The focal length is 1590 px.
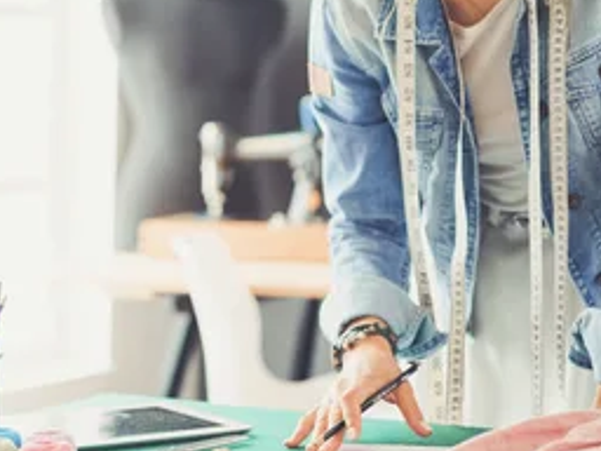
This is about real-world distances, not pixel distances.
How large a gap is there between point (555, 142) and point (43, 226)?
9.35ft

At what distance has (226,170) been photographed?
4.69 m

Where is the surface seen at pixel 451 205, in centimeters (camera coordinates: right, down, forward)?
(22, -3, 230)

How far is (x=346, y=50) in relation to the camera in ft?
7.32

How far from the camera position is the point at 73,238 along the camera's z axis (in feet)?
15.9

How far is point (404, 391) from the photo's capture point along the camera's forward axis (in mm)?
1930

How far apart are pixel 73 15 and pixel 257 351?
5.22 ft

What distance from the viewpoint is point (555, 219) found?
87.0 inches

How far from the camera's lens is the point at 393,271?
87.3 inches

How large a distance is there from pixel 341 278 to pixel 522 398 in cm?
41

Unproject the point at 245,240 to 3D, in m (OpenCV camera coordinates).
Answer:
(-0.15, 0.04, 4.43)

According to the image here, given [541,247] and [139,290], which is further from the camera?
[139,290]

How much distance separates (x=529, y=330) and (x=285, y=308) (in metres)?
2.82

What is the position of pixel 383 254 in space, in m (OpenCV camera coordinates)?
(0.12, 0.04, 2.21)

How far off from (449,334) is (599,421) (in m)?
0.77

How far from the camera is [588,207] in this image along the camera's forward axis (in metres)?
2.21

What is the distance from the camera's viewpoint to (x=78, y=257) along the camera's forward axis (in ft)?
15.3

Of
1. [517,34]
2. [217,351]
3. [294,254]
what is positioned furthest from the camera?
[294,254]

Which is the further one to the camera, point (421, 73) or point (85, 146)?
point (85, 146)

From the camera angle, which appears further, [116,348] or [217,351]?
[116,348]

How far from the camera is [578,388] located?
2.34m

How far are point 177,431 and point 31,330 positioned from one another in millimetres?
2828

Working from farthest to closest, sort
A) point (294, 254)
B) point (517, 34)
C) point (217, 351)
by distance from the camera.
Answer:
point (294, 254), point (217, 351), point (517, 34)
